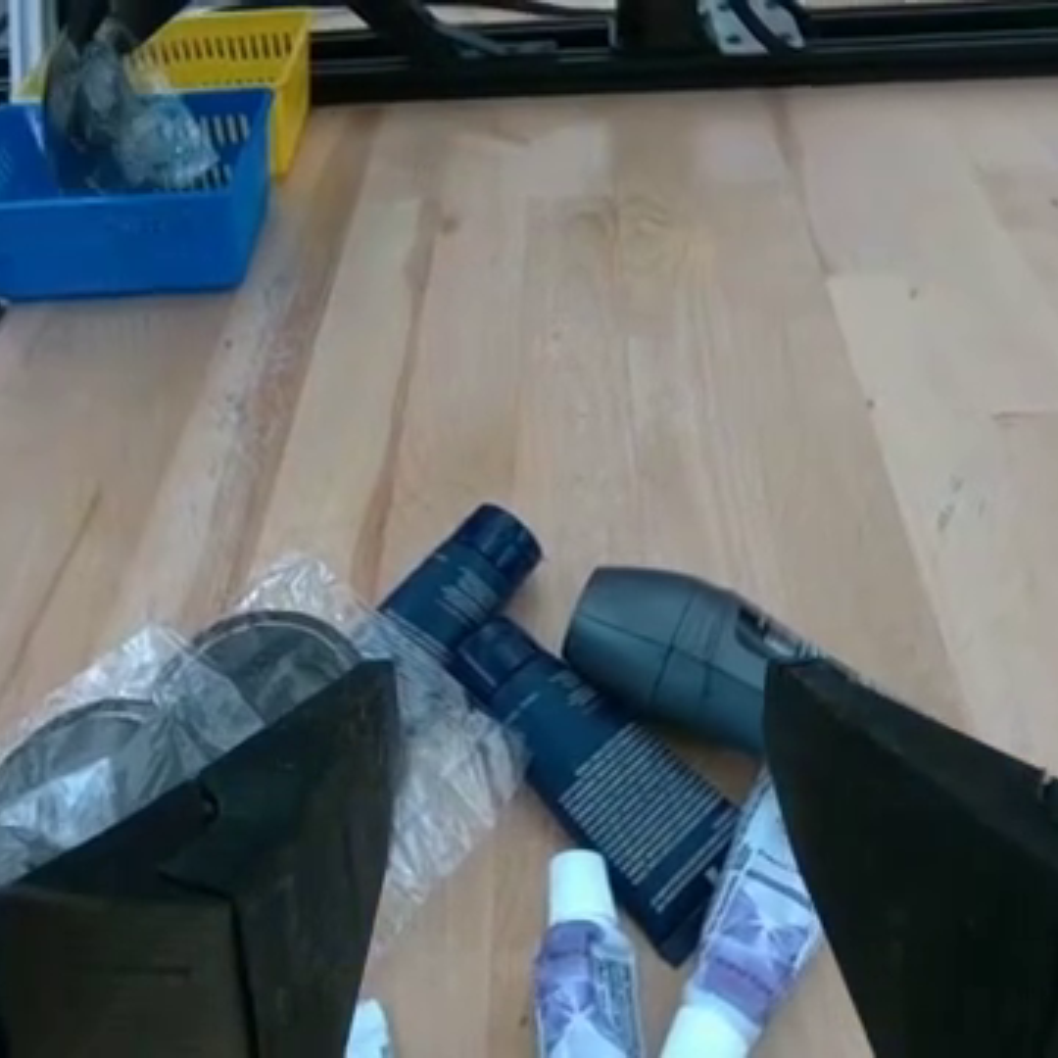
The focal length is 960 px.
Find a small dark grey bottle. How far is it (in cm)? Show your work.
Pixel: (674, 648)
Edges: (654, 721), (720, 589)
Span in the image = sqrt((720 - 654)^2 + (721 - 589)^2) = 148 px
Real span ≈ 4.1 cm
Distance from the camera = focal length * real span / span in the image = 960 * 4.1 / 148 = 26.6 cm
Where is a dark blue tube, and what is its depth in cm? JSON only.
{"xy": [542, 733], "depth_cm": 26.7}
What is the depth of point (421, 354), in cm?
42.2
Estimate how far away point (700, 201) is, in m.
0.50
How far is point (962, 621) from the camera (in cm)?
30.8
